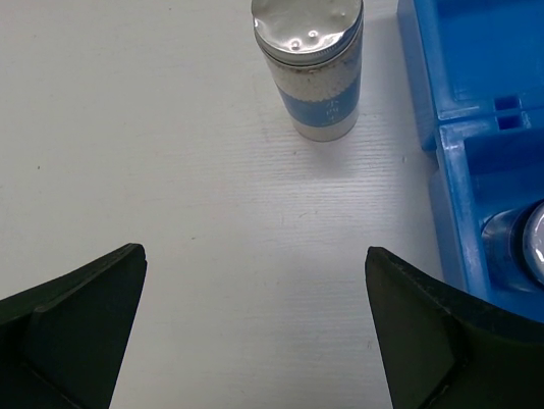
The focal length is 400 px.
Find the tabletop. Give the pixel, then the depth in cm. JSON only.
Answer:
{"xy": [103, 115], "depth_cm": 39.1}

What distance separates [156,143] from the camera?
14.79 inches

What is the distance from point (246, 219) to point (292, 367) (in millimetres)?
129

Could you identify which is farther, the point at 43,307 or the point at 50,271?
the point at 50,271

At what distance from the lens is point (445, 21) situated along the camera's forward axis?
0.335 metres

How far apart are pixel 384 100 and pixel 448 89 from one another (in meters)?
0.121

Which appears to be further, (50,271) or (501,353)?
(50,271)

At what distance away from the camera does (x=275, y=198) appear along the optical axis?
13.64 inches

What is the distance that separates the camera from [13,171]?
40.3 centimetres

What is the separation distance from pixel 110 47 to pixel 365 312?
0.350m

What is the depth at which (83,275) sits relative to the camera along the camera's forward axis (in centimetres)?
10.8

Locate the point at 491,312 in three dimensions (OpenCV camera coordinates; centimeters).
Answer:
(4.7, 2.3, 8.5)

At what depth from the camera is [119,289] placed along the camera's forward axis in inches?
4.96

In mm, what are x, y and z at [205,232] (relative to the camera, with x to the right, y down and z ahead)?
(-59, 24, 355)

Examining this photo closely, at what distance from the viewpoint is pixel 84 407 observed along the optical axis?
10.2 centimetres

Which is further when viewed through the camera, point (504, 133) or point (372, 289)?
point (504, 133)

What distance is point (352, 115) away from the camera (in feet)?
1.034

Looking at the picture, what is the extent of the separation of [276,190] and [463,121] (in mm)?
167

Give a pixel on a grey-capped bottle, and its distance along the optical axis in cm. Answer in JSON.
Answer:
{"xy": [309, 49], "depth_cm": 20.1}
